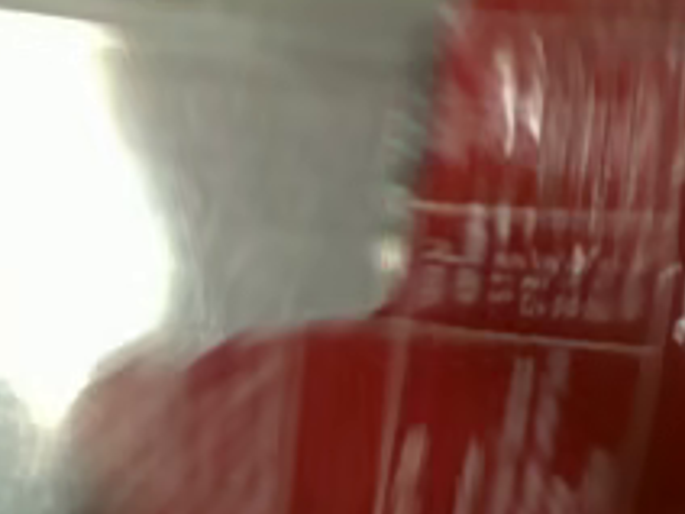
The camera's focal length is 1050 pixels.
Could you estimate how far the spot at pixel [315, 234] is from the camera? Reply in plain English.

About 20.2 cm.

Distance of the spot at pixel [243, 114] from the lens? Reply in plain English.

I'd estimate 20.3 cm.

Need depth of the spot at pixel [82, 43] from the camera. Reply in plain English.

20.4 cm from the camera.

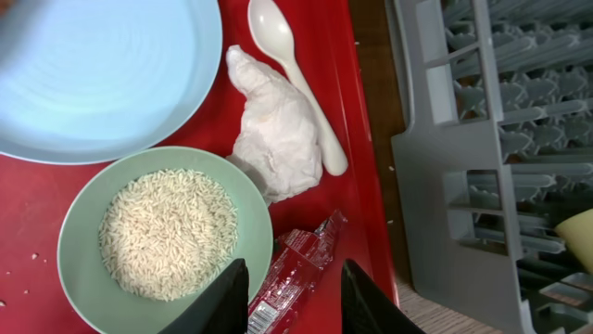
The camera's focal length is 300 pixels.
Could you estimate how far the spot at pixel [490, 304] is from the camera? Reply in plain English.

About 22.5 cm.

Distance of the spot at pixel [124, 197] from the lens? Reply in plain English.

I'd estimate 19.9 cm.

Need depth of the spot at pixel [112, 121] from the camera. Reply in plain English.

20.9 cm from the camera.

